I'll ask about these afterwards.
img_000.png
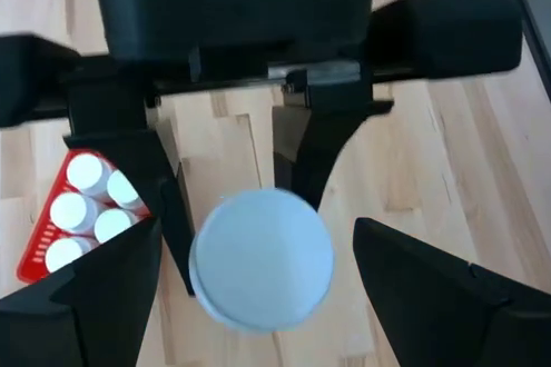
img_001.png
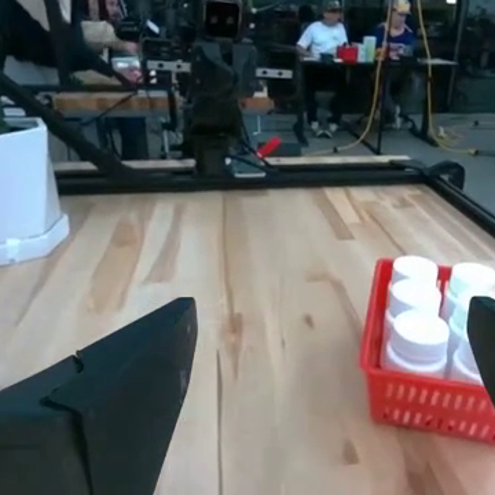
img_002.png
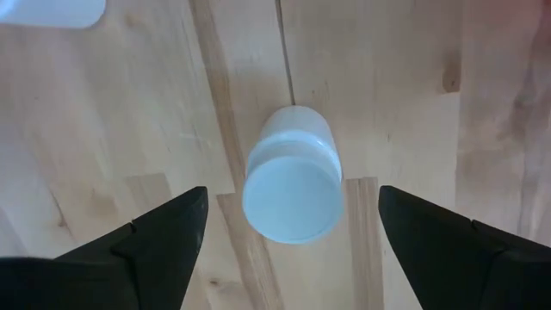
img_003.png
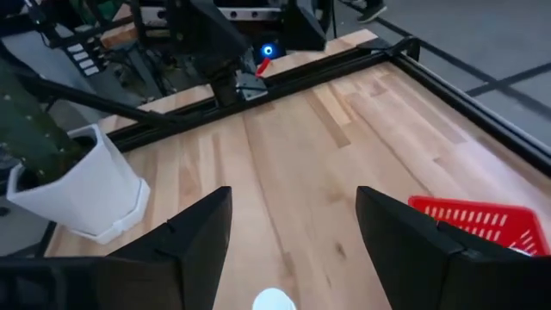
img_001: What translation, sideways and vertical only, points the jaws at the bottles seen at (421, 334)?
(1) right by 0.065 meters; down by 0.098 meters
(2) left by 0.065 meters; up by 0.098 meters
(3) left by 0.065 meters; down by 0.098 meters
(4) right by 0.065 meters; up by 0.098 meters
1
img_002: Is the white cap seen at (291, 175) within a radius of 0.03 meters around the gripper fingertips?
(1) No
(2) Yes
2
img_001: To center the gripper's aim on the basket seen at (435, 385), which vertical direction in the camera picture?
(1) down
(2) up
1
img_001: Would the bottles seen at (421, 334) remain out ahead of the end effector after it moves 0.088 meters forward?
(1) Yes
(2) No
1
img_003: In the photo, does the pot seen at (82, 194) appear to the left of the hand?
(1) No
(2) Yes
2
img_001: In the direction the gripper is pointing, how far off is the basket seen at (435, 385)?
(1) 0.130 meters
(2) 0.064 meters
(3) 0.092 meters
1
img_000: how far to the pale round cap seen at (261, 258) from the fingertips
0.020 meters.
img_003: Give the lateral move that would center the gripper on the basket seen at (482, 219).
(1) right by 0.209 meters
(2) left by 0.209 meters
1
